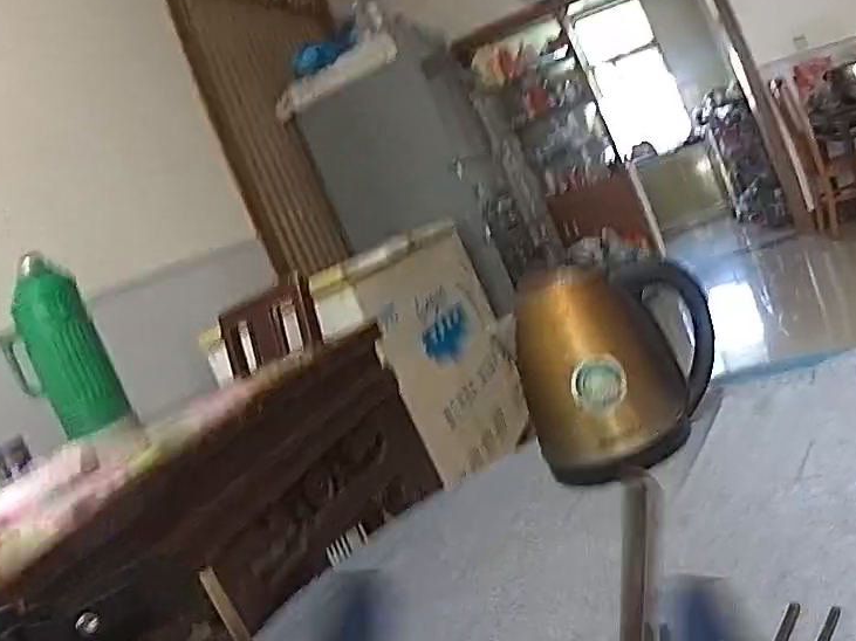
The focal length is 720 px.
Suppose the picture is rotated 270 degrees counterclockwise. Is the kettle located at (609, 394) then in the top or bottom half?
bottom

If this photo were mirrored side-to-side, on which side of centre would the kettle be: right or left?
left

